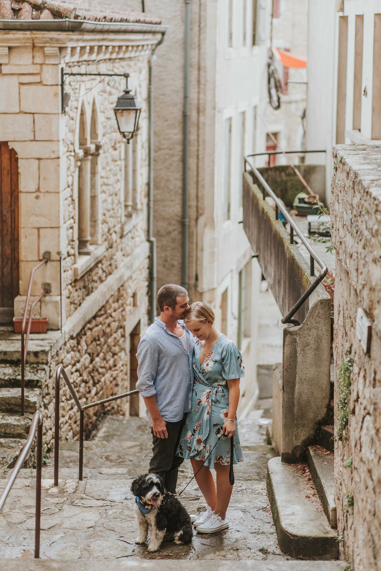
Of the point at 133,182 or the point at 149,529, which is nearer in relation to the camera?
the point at 149,529

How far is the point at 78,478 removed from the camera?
6.71 metres

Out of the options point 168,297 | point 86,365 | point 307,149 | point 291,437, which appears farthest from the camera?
point 307,149

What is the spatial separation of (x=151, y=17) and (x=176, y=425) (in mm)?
11992

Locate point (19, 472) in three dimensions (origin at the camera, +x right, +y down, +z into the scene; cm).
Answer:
(-153, 168, 677)

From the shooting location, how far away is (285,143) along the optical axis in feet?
101

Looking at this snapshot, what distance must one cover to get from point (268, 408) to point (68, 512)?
12724mm

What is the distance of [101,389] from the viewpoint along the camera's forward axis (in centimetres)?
1102

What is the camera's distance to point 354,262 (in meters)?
3.86

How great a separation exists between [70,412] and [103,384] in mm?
1789

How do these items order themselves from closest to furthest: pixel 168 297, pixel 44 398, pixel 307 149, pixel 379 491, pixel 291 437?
pixel 379 491
pixel 168 297
pixel 291 437
pixel 44 398
pixel 307 149

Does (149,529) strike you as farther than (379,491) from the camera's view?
Yes

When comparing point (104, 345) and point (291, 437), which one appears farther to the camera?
point (104, 345)

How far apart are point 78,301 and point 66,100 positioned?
8.30 ft

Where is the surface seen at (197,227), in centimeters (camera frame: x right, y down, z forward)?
(14, -122, 1577)

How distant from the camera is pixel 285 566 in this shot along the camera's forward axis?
4.29m

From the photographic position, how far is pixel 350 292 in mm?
4215

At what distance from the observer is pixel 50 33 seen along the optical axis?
7.94 m

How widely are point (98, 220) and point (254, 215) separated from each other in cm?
256

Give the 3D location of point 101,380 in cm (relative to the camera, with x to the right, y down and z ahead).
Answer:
(-130, 139, 1107)

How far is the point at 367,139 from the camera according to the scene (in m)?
9.77

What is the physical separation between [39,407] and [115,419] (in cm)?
332

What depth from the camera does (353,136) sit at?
34.8 feet
